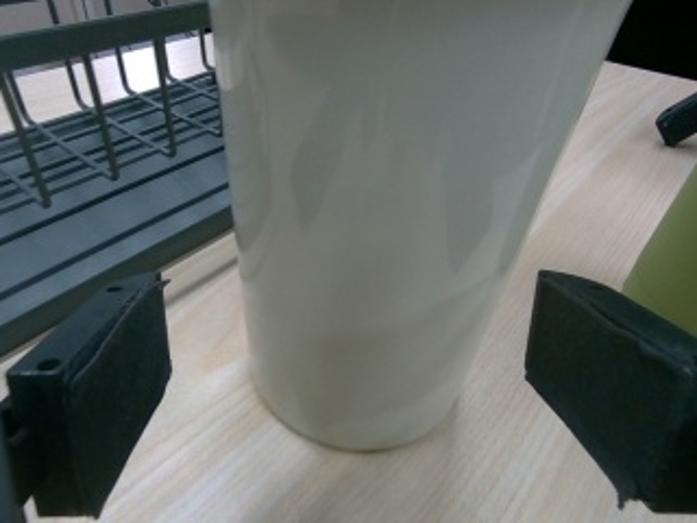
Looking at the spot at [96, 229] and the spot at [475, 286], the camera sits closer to the spot at [475, 286].
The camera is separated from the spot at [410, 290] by 10.7 centimeters.
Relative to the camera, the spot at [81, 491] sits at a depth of 6.4 centimeters.
